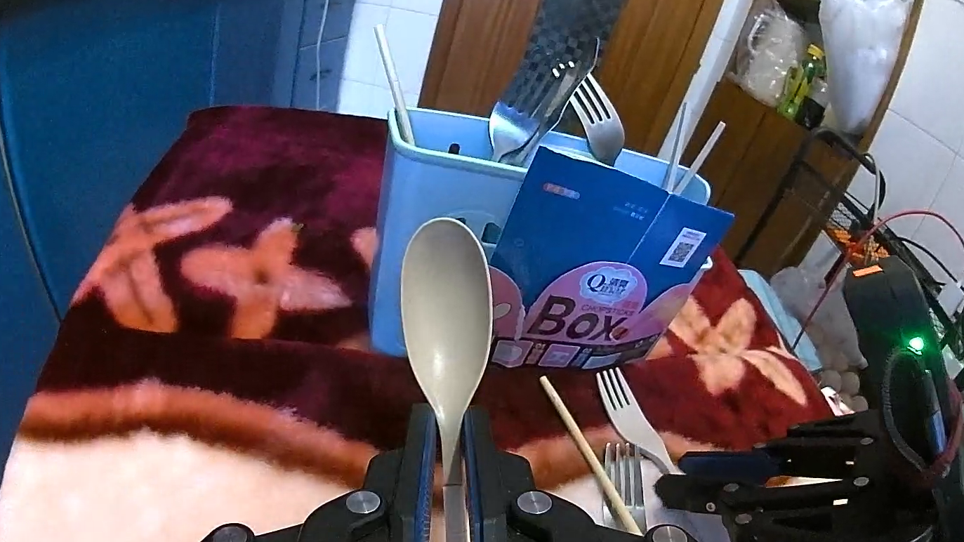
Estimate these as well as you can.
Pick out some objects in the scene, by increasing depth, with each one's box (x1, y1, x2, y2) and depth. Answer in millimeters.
light blue plastic container: [369, 109, 711, 356]; 158 mm
wooden chopstick: [540, 376, 642, 536]; 173 mm
blue cardboard package: [490, 148, 733, 369]; 185 mm
metal fork: [604, 442, 647, 533]; 196 mm
metal fork: [570, 73, 625, 166]; 216 mm
metal fork: [597, 367, 678, 474]; 224 mm

